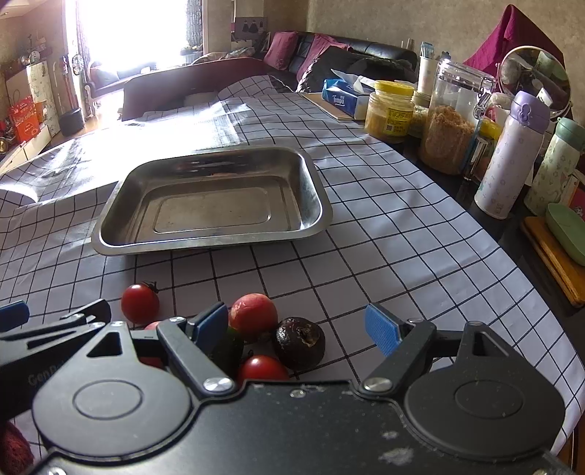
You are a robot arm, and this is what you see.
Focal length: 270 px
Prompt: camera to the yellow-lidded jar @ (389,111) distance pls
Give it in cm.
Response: 42.3 centimetres

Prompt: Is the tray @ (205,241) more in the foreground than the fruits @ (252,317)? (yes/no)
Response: no

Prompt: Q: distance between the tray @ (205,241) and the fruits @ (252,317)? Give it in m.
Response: 0.084 metres

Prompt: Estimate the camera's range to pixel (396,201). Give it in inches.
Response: 13.2 inches

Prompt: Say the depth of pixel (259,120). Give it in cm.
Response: 47.5 centimetres

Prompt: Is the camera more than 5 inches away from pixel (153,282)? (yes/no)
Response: yes

